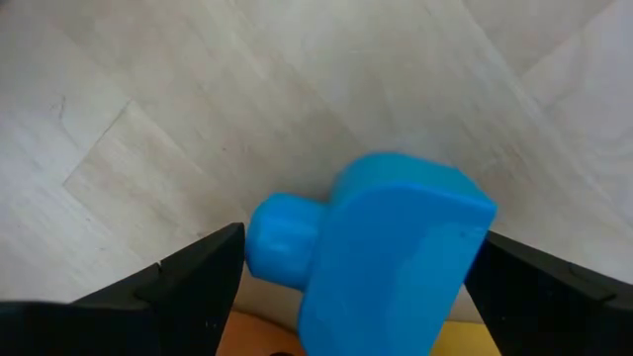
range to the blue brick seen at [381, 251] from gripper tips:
3.3 cm
